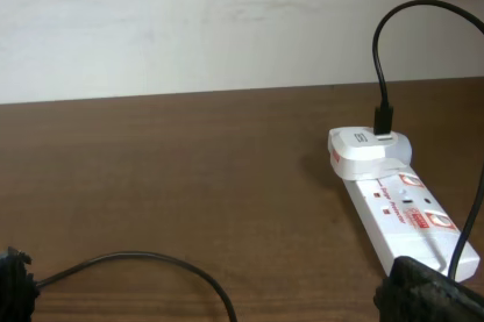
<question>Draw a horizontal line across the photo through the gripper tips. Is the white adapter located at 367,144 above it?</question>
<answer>yes</answer>
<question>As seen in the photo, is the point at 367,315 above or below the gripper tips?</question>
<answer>below</answer>
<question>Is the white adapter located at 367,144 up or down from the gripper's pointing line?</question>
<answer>down</answer>
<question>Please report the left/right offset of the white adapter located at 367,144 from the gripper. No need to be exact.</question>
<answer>14 centimeters to the right</answer>
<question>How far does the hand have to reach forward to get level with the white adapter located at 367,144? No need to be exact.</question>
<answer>24 centimeters</answer>
